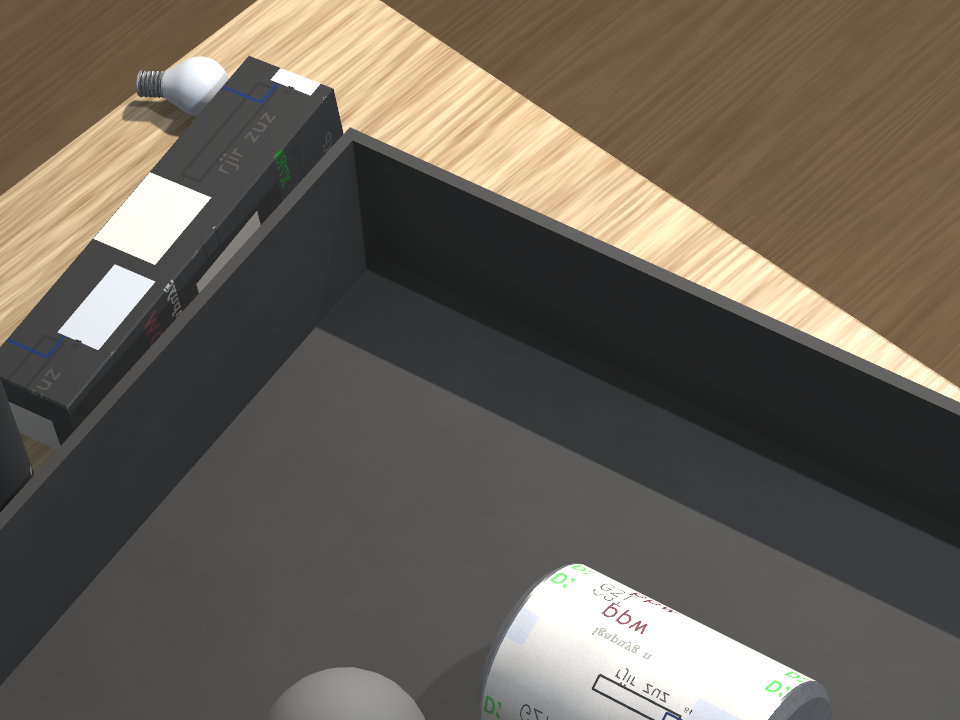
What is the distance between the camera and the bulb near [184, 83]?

1.6 m

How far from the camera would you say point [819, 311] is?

1.5 m

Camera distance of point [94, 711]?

1.4 m

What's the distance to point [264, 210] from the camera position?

1.5 m

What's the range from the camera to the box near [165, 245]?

1.5 m

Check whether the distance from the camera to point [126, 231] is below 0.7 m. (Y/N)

N

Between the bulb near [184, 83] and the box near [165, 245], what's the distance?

0.1 m

